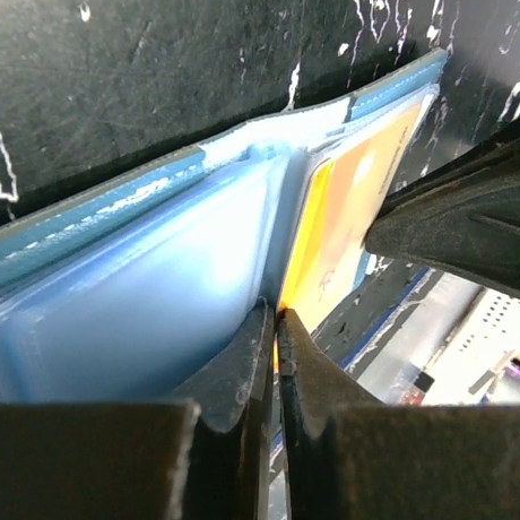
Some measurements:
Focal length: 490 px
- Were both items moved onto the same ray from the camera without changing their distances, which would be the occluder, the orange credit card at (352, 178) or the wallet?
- the wallet
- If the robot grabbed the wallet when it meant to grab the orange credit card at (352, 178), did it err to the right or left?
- left
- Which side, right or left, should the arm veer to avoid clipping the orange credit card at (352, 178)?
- left
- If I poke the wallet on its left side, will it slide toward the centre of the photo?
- yes
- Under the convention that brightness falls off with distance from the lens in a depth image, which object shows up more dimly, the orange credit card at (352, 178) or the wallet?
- the orange credit card
